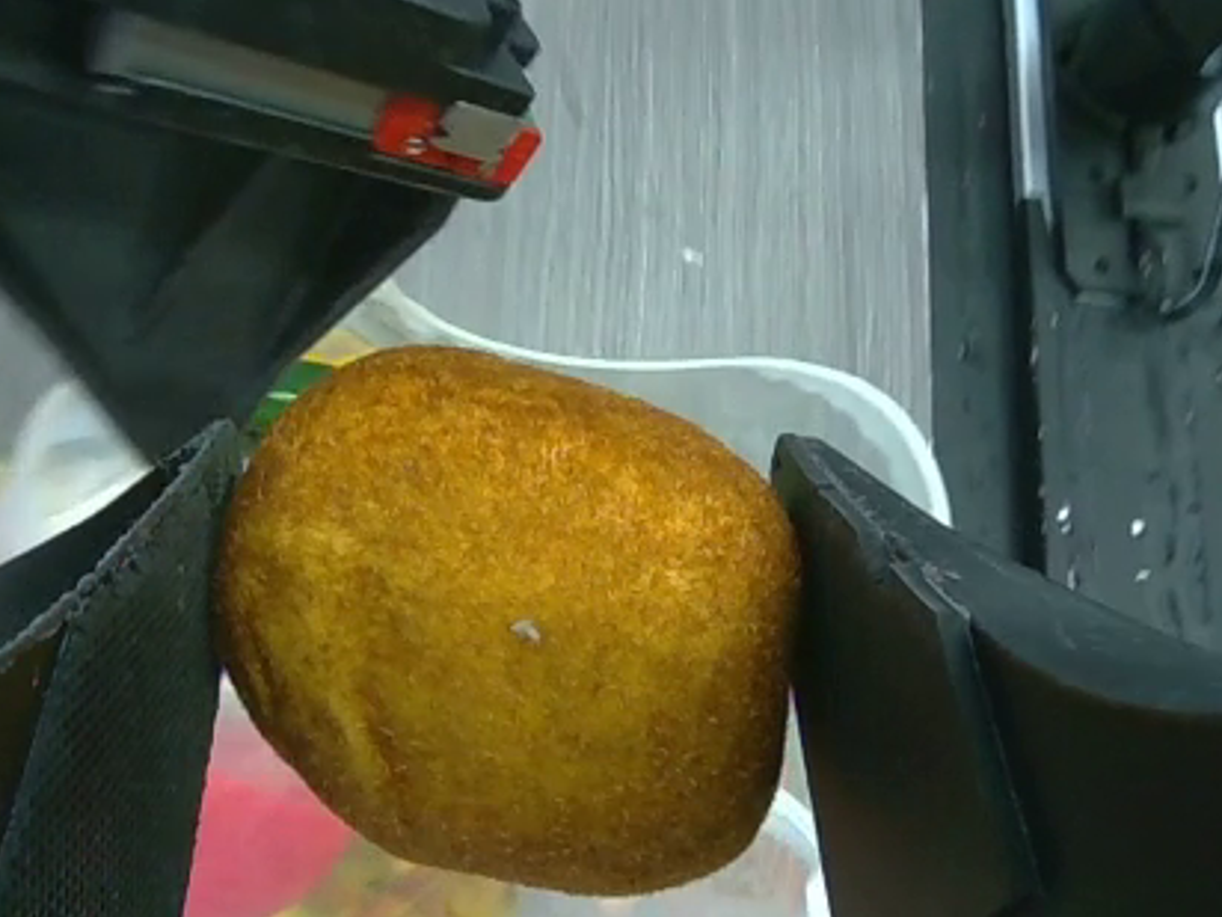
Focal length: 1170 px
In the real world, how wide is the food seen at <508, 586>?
5.8 cm
